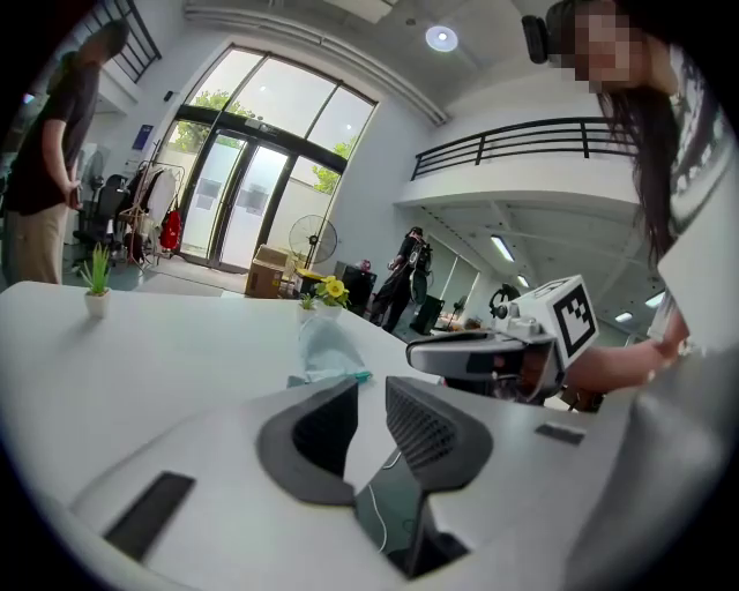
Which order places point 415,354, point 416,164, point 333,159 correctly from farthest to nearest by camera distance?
1. point 416,164
2. point 333,159
3. point 415,354

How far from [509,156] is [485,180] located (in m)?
0.656

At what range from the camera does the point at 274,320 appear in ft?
1.539

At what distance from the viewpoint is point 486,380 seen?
12.8 cm

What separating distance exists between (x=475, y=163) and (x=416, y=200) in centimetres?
116.4

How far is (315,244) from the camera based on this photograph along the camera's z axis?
269.5 centimetres

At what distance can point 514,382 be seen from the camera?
0.124 m

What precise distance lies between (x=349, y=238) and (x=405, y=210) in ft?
4.674

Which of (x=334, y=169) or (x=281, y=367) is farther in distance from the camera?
(x=334, y=169)

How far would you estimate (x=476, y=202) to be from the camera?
244.2 cm

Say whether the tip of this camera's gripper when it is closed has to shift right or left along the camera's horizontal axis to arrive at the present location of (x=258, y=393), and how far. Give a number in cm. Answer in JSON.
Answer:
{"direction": "left", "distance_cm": 18.5}

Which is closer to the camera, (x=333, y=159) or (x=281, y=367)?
(x=281, y=367)

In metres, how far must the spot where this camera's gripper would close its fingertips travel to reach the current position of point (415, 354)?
0.064

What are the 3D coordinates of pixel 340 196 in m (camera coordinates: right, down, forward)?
(-0.543, -1.749, 2.887)

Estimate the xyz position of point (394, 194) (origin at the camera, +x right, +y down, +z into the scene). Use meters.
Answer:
(0.501, -2.049, 3.299)

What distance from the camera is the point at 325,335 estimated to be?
1.284ft

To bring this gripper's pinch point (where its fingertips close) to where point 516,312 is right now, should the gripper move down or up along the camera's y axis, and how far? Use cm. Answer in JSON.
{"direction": "up", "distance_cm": 3.2}

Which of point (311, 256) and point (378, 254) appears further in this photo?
point (378, 254)

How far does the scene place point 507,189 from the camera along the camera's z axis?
4.898ft

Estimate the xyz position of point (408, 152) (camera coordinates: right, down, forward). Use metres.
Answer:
(0.820, -3.031, 3.103)

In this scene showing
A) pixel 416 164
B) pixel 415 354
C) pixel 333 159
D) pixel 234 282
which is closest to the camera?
pixel 415 354

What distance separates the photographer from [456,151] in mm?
2375

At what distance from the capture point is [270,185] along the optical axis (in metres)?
2.506

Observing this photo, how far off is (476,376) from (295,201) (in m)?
3.513

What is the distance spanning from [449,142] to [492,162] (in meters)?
1.104

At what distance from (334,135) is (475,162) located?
259.8 cm

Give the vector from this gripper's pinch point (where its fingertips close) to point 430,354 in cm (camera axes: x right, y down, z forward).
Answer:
(4.8, 0.4, 4.3)
